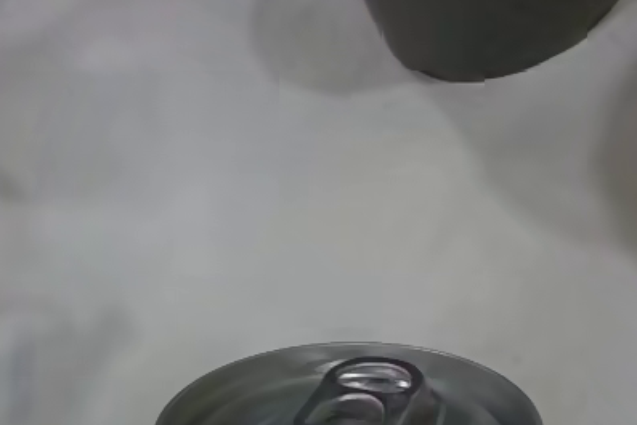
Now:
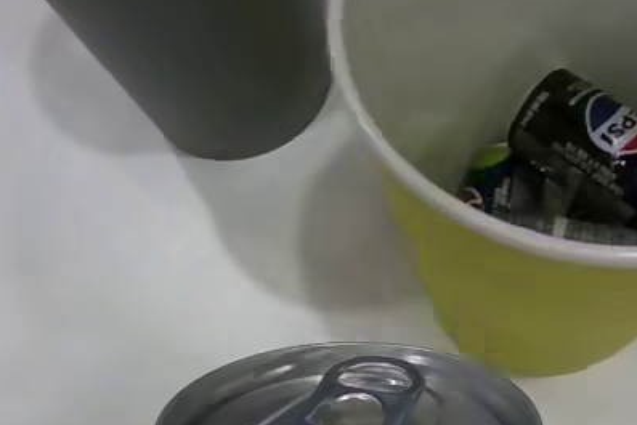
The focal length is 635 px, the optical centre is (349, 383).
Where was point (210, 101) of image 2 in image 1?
out of view
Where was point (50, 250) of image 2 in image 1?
[258, 205]
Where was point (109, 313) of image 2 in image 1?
[328, 273]
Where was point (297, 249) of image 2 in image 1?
[599, 175]
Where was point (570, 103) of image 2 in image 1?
out of view
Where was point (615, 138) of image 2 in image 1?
out of view
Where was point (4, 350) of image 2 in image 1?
[194, 323]
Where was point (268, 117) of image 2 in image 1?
out of view
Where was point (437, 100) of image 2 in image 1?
out of view
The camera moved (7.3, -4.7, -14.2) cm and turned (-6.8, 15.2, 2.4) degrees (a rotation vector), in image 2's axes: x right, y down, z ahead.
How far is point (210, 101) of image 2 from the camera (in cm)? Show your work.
Match in image 1: out of view, so can't triangulate
Depth by eye ≈ 41.9 cm
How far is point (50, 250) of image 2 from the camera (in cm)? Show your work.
Match in image 1: (258, 205)
Lens distortion: small
Without the rotation = (258, 205) rotated by (6.8, -15.2, -2.4) degrees = (56, 110)
Shift in y = 110 − 250 = -140 px
Pixels from centre = 110 − 383 = -273 px
Depth = (focal length × move down − pixels from centre × move ahead) ÷ shift = (635 × (-4.7) − (-273) × (-14.2)) ÷ (-140) = (-2984.5 − 3876.6) ÷ (-140) = -6861.1 ÷ (-140) = 49.0 cm
